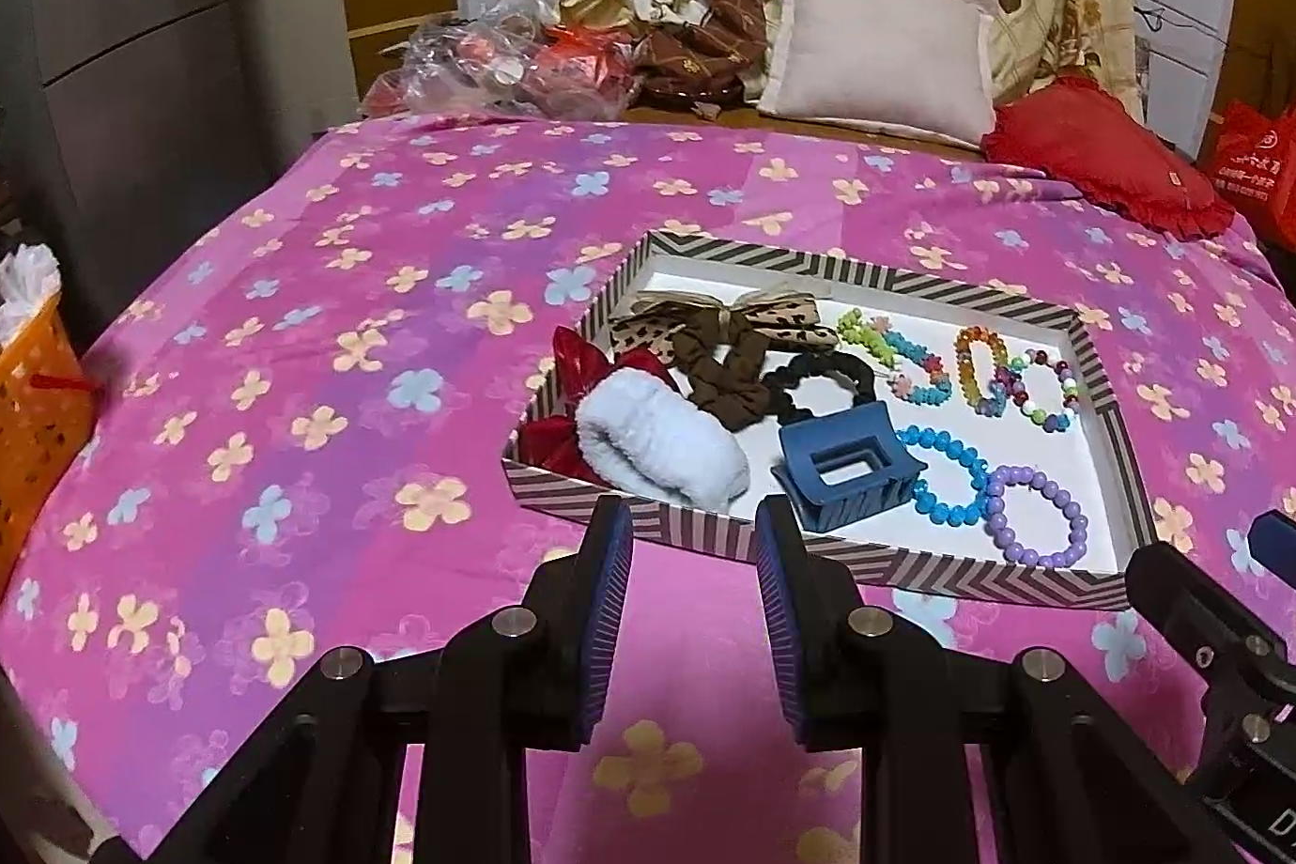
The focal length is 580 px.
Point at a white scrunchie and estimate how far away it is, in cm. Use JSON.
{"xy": [651, 443], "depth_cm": 26.2}
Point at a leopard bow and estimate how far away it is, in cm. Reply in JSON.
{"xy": [787, 316], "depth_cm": 36.2}
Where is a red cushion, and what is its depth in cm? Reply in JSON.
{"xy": [1069, 130], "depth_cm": 69.2}
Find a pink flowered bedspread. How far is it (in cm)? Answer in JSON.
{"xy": [285, 486], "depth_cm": 27.4}
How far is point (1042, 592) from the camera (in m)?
0.22
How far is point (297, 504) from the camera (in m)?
0.27
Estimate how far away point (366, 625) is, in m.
0.22
